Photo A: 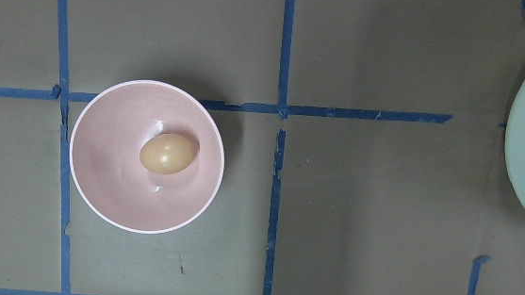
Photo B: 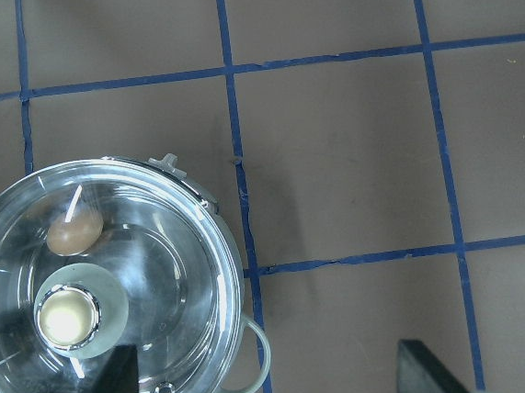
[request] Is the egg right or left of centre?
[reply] left
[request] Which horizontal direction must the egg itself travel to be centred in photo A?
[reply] right
